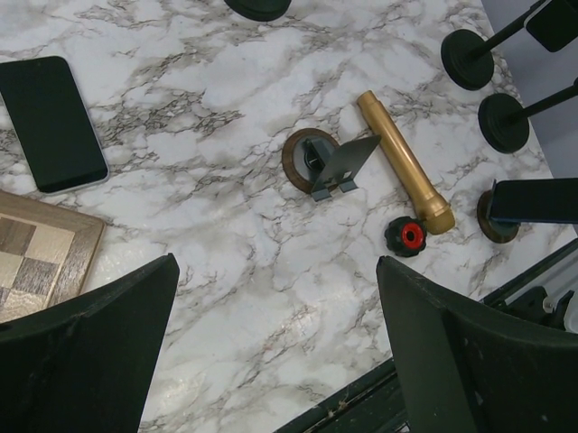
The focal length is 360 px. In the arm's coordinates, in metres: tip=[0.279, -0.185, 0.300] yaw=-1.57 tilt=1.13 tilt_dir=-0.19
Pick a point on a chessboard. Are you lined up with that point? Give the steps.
Chessboard: pixel (49, 243)
Going straight down, the gripper lands at: (195, 287)
Gap right in the picture ≈ -0.145 m
Gap up in the picture ≈ 0.040 m
Picture right, in the arm's axes = (cos(yaw), sin(yaw)) = (cos(-1.57), sin(-1.57)) = (0.001, -1.000)
Picture up, in the arm's axes = (-sin(yaw), cos(yaw)) = (1.000, 0.001)
Move = gap right × picture right + gap up × picture up = -0.145 × (0.001, -1.000) + 0.040 × (1.000, 0.001) = (0.040, 0.145) m
Target = tip + move = (0.279, -0.185) + (0.040, 0.145) = (0.319, -0.040) m
Distance to move = √(0.040² + 0.145²) = 0.150 m
Lined up (within 0.02 m)? 0.150 ≥ 0.02, so no
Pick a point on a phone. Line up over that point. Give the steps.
Phone: pixel (42, 101)
Going straight down, the gripper lands at: (195, 287)
Gap right in the picture ≈ -0.171 m
Gap up in the picture ≈ 0.192 m
Picture right, in the arm's axes = (cos(yaw), sin(yaw)) = (cos(-1.57), sin(-1.57)) = (0.001, -1.000)
Picture up, in the arm's axes = (-sin(yaw), cos(yaw)) = (1.000, 0.001)
Move = gap right × picture right + gap up × picture up = -0.171 × (0.001, -1.000) + 0.192 × (1.000, 0.001) = (0.192, 0.171) m
Target = tip + move = (0.279, -0.185) + (0.192, 0.171) = (0.471, -0.014) m
Distance to move = √(0.192² + 0.171²) = 0.257 m
Lined up before moving (within 0.02 m)? 0.257 ≥ 0.02, so no
